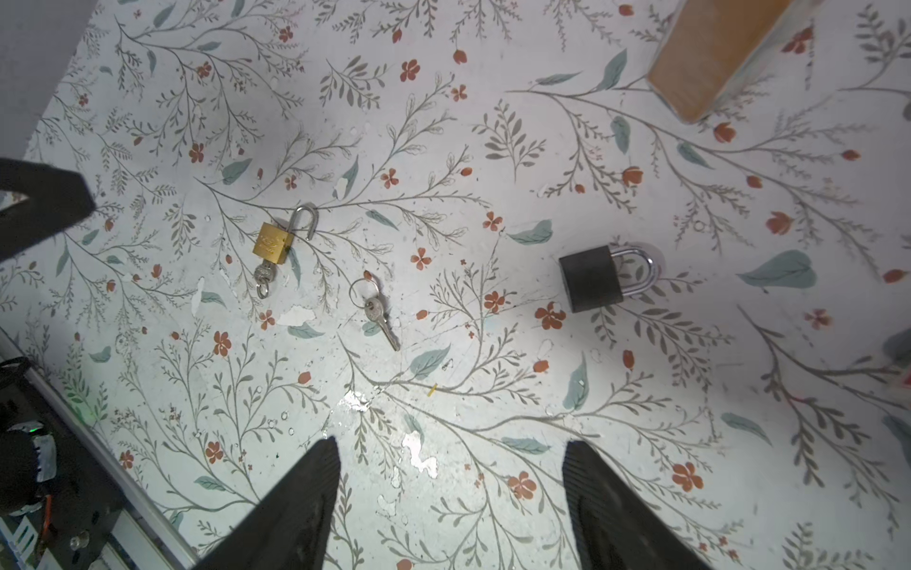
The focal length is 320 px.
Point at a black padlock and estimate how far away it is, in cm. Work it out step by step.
Pixel: (590, 270)
Endpoints: (603, 246), (617, 302)
Size in pixels = sqrt((617 - 603)**2 + (302 - 246)**2) = 58 px
Actual size ~ 3.1 cm
Distance from the camera = focal length * actual size / size in pixels = 320 * 3.1 / 58 = 17.1 cm
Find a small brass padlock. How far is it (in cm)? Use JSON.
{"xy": [273, 242], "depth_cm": 24.4}
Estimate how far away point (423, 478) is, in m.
0.21
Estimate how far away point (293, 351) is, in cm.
24.0
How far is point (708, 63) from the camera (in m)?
0.15
